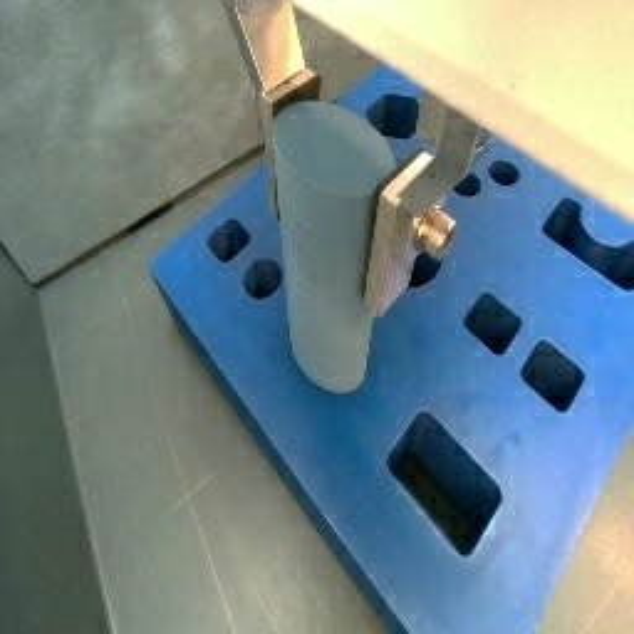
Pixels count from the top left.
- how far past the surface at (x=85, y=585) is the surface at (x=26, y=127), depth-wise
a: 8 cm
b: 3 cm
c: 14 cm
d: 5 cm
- a
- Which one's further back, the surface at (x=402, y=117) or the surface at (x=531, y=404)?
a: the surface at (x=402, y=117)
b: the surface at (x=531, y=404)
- a
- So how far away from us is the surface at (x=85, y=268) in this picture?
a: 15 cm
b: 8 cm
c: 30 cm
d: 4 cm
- c
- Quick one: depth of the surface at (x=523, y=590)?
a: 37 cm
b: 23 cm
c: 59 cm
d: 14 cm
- d
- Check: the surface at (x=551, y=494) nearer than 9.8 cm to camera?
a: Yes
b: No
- b
